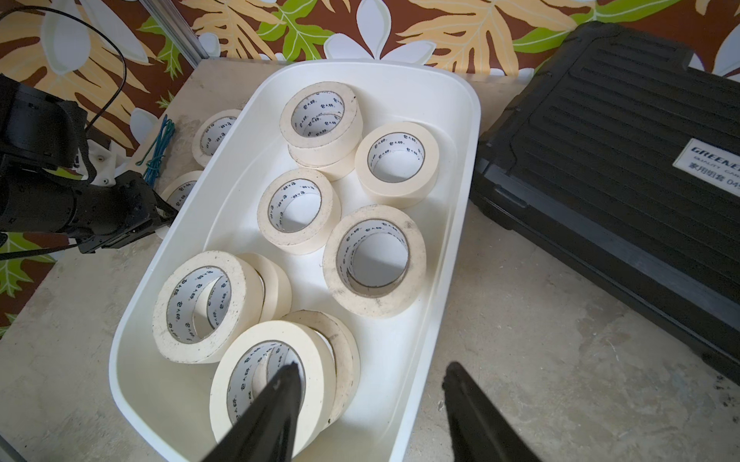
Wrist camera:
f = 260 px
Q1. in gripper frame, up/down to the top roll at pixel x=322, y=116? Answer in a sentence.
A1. The gripper-frame vertical offset from the gripper line to the top roll at pixel x=322, y=116 comes out to 5.4 centimetres up.

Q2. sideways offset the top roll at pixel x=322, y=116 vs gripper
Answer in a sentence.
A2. Compared with the fingertips, the top roll at pixel x=322, y=116 sits off to the side by 7.8 centimetres left.

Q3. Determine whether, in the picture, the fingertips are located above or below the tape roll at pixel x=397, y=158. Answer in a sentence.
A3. In the picture, the fingertips are below the tape roll at pixel x=397, y=158.

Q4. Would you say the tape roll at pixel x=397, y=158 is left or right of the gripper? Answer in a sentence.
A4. Relative to the gripper, the tape roll at pixel x=397, y=158 is on the right.

